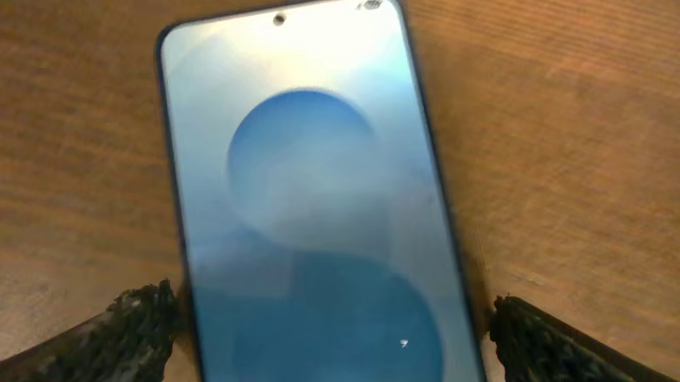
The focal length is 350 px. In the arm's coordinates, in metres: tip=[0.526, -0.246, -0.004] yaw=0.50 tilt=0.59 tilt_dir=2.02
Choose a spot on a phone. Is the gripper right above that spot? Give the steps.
Phone: at (329, 298)
Where the gripper would land: (336, 311)
Error right in the picture ≈ -0.002 m
Error up in the picture ≈ 0.003 m
Picture right, in the arm's axes = (cos(yaw), sin(yaw)) = (cos(0.50), sin(0.50)) = (0.878, 0.479)
Picture up, in the arm's axes = (-sin(yaw), cos(yaw)) = (-0.479, 0.878)
Move = error right * picture right + error up * picture up = -0.002 * (0.878, 0.479) + 0.003 * (-0.479, 0.878) = (-0.003, 0.002) m
New position = tip + move = (0.526, -0.246) + (-0.003, 0.002) = (0.523, -0.244) m
Distance to move = sqrt((-0.003)^2 + 0.002^2) = 0.004 m
Lined up (within 0.02 m)? 0.004 < 0.02, so yes
